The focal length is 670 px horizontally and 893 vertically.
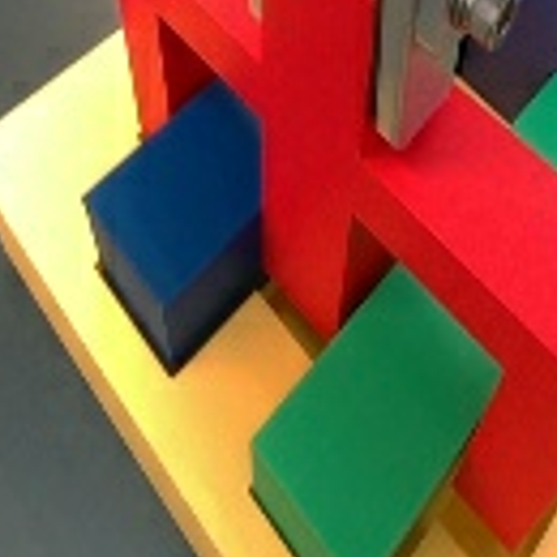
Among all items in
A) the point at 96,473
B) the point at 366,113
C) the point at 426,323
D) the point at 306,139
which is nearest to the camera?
the point at 366,113

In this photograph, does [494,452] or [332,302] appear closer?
[494,452]

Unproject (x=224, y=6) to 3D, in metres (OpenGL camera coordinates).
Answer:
(-0.013, 0.051, -0.163)

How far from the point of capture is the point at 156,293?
17.8cm

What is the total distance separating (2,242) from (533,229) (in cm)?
21.4

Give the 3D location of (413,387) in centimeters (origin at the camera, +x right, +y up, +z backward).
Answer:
(3.4, -2.0, -17.1)

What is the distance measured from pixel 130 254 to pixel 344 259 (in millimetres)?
58

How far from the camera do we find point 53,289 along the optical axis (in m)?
0.211

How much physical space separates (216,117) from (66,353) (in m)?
0.103

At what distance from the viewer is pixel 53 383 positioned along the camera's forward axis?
257mm

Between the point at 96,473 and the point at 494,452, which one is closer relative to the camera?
the point at 494,452

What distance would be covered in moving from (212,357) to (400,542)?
71mm

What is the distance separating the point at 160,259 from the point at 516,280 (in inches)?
3.70

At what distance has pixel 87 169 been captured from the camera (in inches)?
8.97

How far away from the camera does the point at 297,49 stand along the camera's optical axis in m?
0.140

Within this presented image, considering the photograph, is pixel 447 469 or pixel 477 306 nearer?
pixel 477 306

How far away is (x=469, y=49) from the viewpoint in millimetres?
240

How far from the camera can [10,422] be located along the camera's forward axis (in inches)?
9.88

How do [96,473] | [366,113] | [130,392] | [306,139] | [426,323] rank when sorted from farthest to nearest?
[96,473] → [130,392] → [426,323] → [306,139] → [366,113]

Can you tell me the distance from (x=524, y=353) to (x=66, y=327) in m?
0.148

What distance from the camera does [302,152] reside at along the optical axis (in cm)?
15.9

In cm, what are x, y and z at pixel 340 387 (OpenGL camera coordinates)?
(1.6, -2.0, -17.0)

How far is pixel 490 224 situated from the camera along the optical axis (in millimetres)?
136
